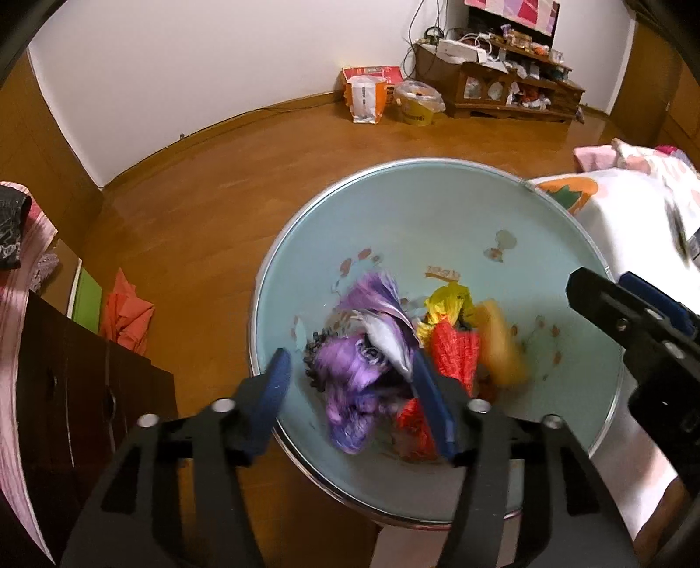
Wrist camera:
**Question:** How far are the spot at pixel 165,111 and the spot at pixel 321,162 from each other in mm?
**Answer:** 1158 millimeters

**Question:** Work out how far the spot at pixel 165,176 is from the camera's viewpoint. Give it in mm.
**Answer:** 1246 millimeters

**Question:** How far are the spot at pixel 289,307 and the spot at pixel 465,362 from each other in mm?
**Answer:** 151 millimeters

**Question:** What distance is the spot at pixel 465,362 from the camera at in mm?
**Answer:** 208 millimeters

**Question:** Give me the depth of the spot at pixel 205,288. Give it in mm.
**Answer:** 863 millimeters

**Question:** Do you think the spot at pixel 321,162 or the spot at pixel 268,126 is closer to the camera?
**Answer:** the spot at pixel 321,162

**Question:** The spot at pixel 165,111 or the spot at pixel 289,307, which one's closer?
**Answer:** the spot at pixel 289,307

